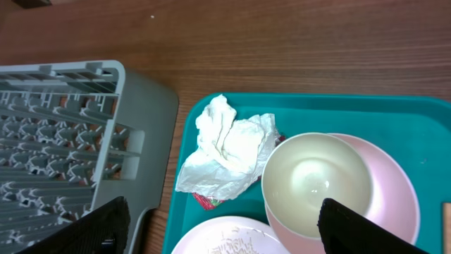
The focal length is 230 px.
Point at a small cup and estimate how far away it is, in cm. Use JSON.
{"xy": [315, 170], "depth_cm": 23.5}
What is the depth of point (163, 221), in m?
0.309
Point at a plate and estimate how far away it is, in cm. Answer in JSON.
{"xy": [393, 212], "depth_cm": 18.5}
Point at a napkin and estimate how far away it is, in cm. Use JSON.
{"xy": [221, 168], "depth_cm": 26.9}
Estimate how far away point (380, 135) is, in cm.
23.9
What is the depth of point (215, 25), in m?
0.352
